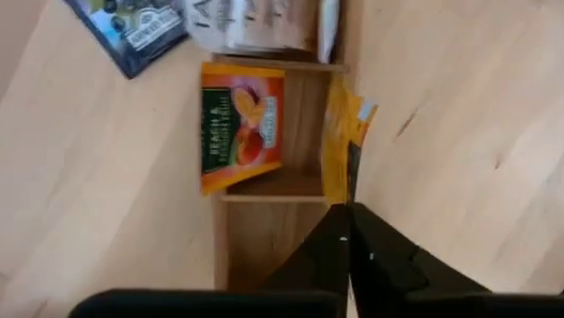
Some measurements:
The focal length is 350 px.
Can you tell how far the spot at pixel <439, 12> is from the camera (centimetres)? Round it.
Around 23 centimetres

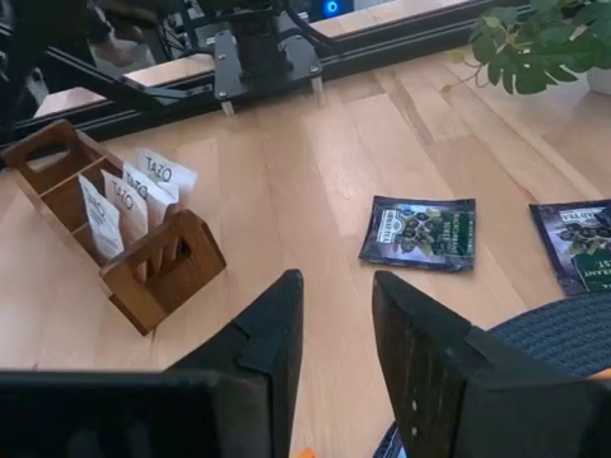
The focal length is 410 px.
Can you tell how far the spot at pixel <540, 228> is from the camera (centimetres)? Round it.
Around 29 centimetres

